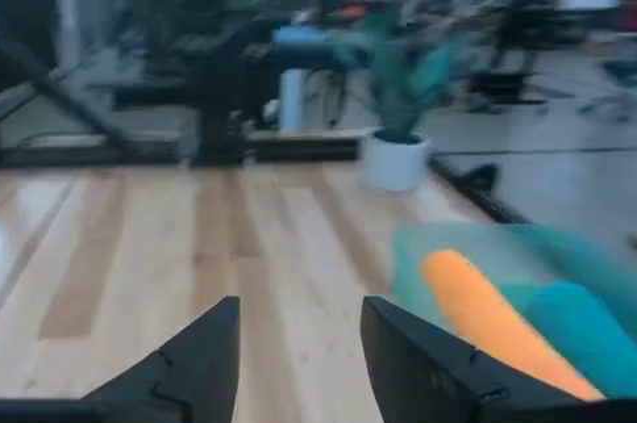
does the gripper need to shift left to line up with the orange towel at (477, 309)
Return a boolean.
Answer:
False
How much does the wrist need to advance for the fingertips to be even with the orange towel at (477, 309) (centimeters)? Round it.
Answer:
Approx. 22 cm.
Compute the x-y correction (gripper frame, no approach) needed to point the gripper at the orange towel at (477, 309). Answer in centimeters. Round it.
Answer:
17 cm to the right, 12 cm down.
